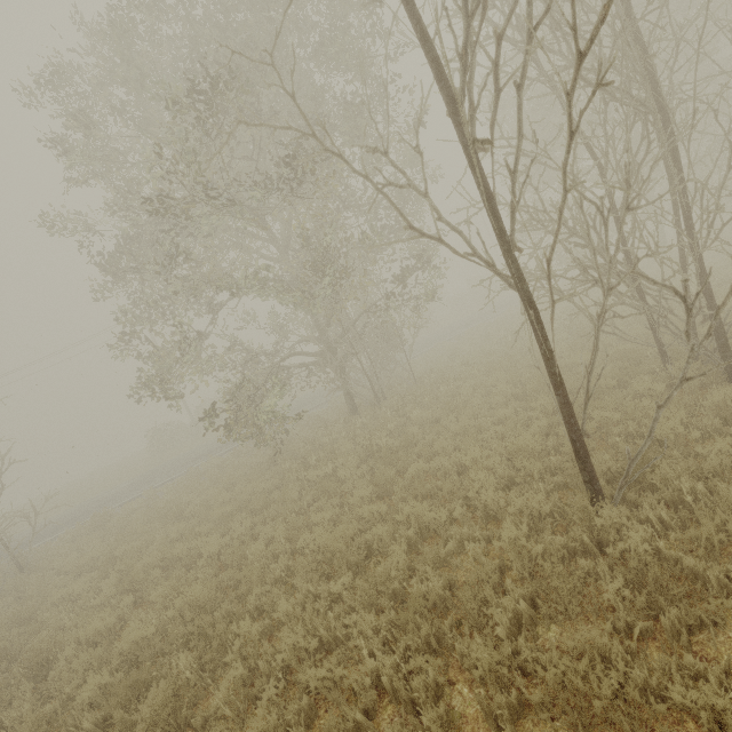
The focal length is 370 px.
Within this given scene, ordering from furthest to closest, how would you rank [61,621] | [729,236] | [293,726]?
[729,236]
[61,621]
[293,726]

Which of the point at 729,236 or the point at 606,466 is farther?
the point at 729,236

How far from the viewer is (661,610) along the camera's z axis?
11.9 feet

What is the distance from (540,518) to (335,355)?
10798mm

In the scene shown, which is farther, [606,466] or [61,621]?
[61,621]

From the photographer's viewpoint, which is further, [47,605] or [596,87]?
[47,605]

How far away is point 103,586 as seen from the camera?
937 cm

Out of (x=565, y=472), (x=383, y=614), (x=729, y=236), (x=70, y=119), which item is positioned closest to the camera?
(x=383, y=614)

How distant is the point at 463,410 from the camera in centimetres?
1061

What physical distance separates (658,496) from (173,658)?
771 cm

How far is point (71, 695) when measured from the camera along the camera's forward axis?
232 inches

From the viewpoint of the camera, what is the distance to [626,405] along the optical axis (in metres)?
7.39

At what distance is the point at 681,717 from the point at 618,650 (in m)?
0.51

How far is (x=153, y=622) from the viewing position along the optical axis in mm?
6836

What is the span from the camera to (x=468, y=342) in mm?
19203

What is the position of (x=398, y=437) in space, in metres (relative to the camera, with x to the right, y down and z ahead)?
(1.00, 2.20, 11.25)

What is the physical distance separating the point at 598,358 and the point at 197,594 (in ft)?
36.2

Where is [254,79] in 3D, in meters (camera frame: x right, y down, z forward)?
(-3.01, -7.74, 9.89)

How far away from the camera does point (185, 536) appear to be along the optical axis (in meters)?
9.53

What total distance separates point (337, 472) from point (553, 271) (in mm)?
6989

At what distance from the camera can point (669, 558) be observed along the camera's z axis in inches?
159

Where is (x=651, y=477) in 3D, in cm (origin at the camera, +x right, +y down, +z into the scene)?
(385, 151, 494)

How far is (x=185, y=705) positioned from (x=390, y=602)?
9.45 feet
